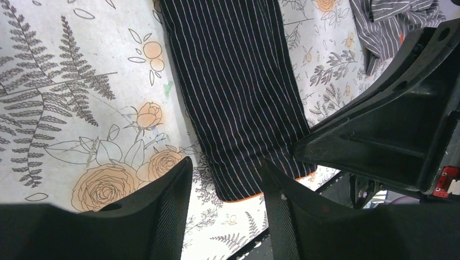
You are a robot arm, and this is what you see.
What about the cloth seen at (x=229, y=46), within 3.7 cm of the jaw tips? No
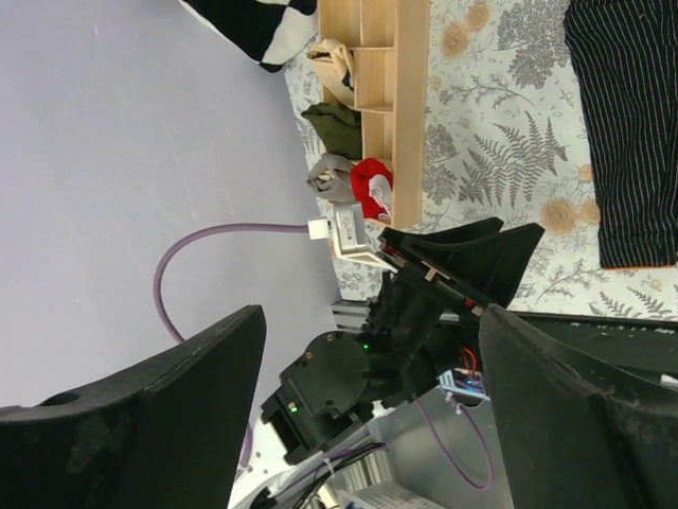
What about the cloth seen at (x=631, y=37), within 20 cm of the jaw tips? No
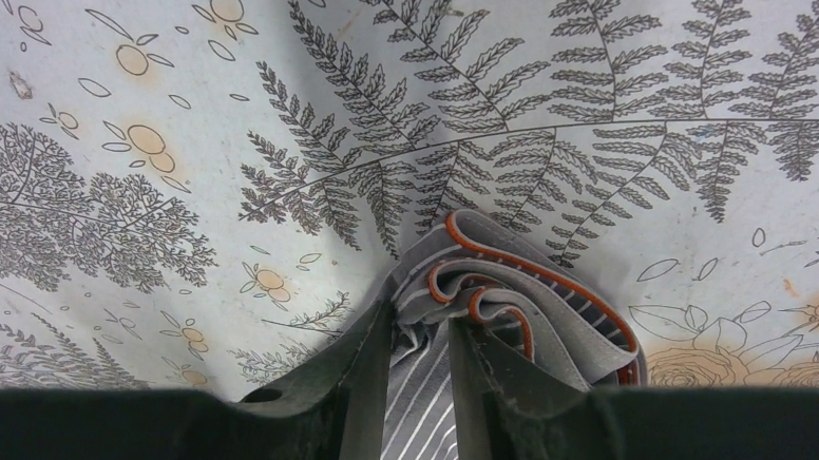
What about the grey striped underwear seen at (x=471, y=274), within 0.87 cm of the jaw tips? No
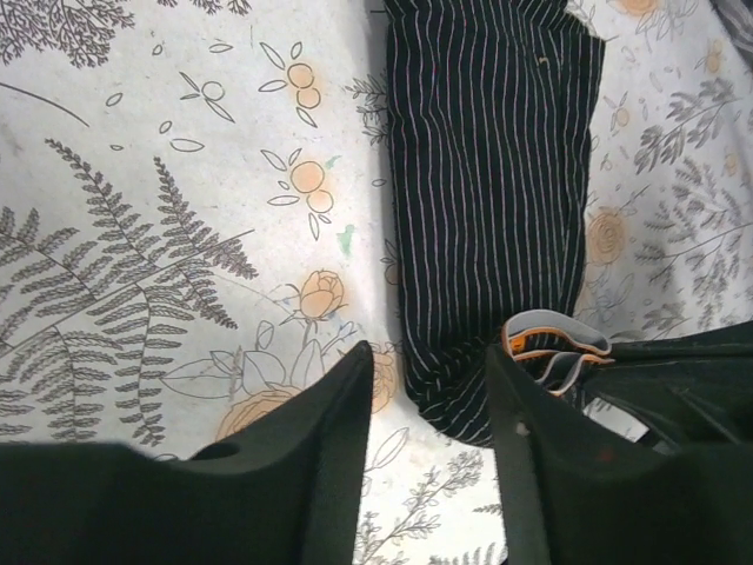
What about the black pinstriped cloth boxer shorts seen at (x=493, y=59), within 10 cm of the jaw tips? No
